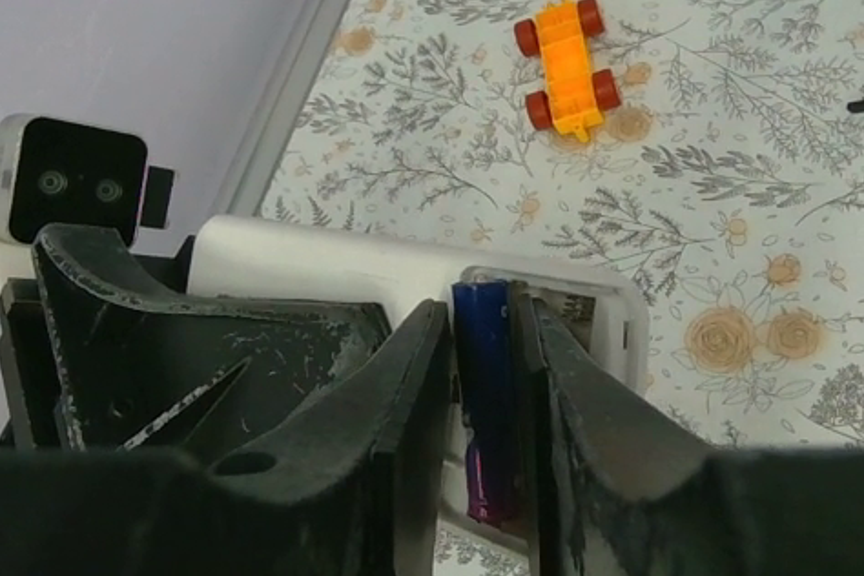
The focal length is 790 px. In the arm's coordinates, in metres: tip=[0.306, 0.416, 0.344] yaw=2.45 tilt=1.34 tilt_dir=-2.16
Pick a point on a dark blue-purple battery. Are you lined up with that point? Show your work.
Dark blue-purple battery: pixel (480, 301)
Where the gripper would land if it went straight down: (729, 497)
Gap right in the image ≈ 0.004 m
Gap up in the image ≈ -0.002 m
Image right, in the arm's axes = (cos(yaw), sin(yaw)) = (cos(2.45), sin(2.45)) = (-0.770, 0.638)
Image up, in the arm's axes = (-sin(yaw), cos(yaw)) = (-0.638, -0.770)
Move = gap right × image right + gap up × image up = 0.004 × (-0.770, 0.638) + (-0.002) × (-0.638, -0.770) = (-0.002, 0.004) m
Goal = tip + move = (0.306, 0.416) + (-0.002, 0.004) = (0.304, 0.420) m
Length of the move = √((-0.002)² + 0.004²) = 0.004 m
Lined up (within 0.02 m)? 0.004 < 0.02, so yes
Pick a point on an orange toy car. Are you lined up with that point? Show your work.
Orange toy car: pixel (565, 106)
Where the gripper would land if it went straight down: (729, 497)
Gap right in the image ≈ -0.073 m
Gap up in the image ≈ 0.253 m
Image right, in the arm's axes = (cos(yaw), sin(yaw)) = (cos(2.45), sin(2.45)) = (-0.770, 0.638)
Image up, in the arm's axes = (-sin(yaw), cos(yaw)) = (-0.638, -0.770)
Move = gap right × image right + gap up × image up = -0.073 × (-0.770, 0.638) + 0.253 × (-0.638, -0.770) = (-0.105, -0.241) m
Goal = tip + move = (0.306, 0.416) + (-0.105, -0.241) = (0.201, 0.175) m
Length of the move = √((-0.105)² + (-0.241)²) = 0.263 m
Lined up (within 0.02 m)? 0.263 ≥ 0.02, so no
